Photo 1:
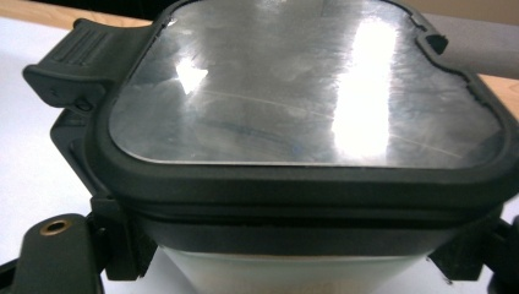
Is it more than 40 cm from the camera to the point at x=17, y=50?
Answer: nope
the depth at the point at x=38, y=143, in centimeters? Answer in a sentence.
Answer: The depth is 17.4 cm.
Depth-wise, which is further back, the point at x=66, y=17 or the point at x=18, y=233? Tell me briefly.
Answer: the point at x=66, y=17
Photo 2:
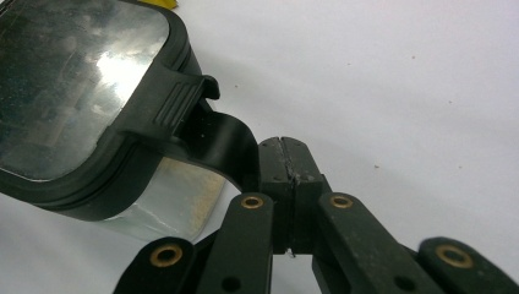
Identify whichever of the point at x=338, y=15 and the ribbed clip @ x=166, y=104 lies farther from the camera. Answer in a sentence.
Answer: The point at x=338, y=15 is farther.
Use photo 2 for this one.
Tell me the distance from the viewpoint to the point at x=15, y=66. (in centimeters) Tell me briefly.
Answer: About 9.3 cm from the camera.
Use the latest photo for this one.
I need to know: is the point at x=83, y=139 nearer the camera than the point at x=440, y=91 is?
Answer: yep
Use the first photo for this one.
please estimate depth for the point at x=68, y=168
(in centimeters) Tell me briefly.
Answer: Roughly 15.9 cm.
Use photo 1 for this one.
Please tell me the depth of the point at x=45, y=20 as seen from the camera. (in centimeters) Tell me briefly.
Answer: Estimated at 31.6 cm.
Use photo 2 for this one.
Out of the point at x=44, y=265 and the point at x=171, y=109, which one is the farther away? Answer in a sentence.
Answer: The point at x=44, y=265 is further away.
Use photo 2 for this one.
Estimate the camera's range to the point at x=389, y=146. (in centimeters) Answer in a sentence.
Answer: I'd estimate 15.1 cm.
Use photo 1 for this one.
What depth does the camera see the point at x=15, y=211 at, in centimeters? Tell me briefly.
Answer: Roughly 14.1 cm.
